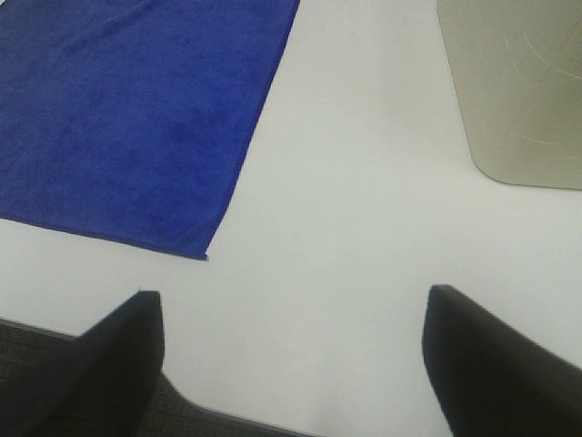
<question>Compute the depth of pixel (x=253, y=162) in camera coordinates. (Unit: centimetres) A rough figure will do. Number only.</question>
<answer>43</answer>
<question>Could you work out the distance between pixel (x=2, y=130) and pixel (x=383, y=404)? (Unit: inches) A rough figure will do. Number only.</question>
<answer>16</answer>
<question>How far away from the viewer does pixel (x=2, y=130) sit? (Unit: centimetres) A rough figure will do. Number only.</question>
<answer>42</answer>
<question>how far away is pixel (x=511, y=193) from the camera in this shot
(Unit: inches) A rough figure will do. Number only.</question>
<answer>17</answer>
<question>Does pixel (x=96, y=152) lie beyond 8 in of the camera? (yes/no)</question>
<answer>yes</answer>
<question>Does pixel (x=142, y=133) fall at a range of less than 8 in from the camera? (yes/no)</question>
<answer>no</answer>
